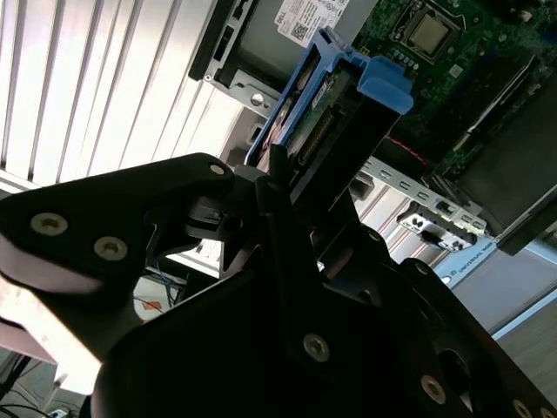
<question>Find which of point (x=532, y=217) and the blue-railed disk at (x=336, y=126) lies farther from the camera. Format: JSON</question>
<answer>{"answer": "point (x=532, y=217)"}</answer>
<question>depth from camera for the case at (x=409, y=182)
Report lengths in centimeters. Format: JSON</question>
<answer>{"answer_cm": 31.0}</answer>
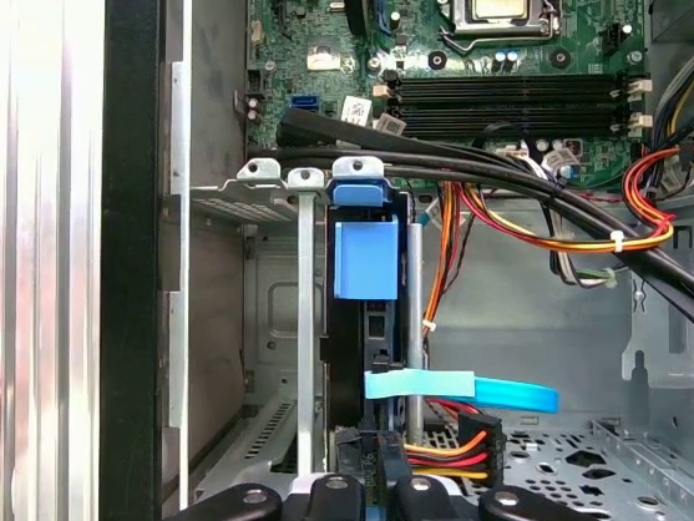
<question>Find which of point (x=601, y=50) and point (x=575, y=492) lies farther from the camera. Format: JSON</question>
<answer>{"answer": "point (x=601, y=50)"}</answer>
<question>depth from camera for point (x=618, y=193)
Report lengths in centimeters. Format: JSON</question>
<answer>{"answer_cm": 30.1}</answer>
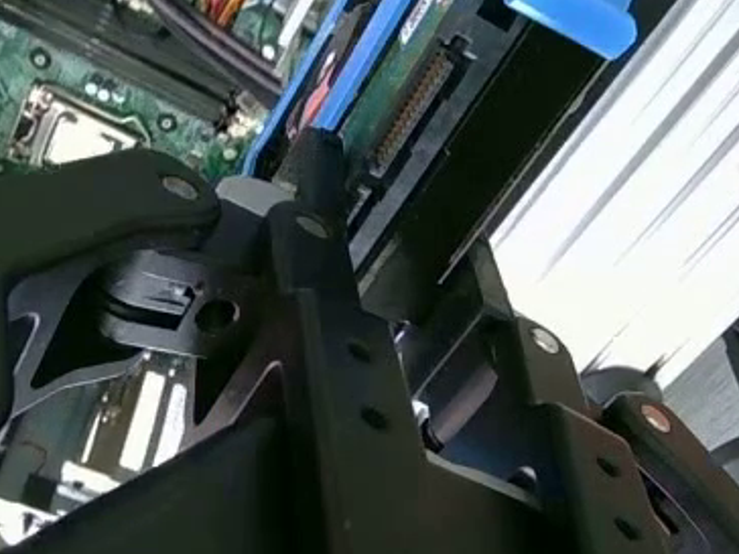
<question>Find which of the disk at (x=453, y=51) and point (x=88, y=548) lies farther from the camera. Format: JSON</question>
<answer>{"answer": "disk at (x=453, y=51)"}</answer>
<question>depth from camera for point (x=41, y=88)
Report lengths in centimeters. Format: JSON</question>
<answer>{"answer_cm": 42.6}</answer>
